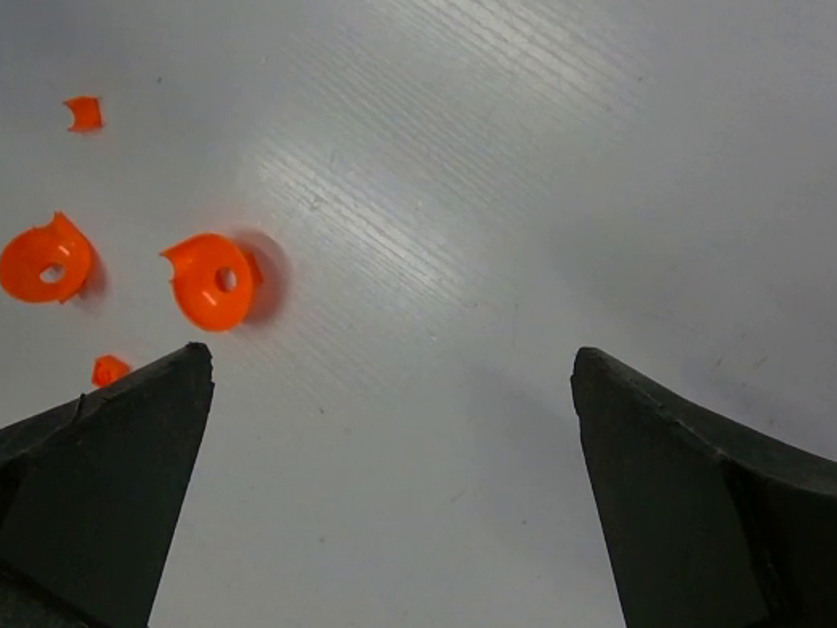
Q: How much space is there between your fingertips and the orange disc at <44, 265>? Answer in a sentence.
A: I estimate 0.289 m.
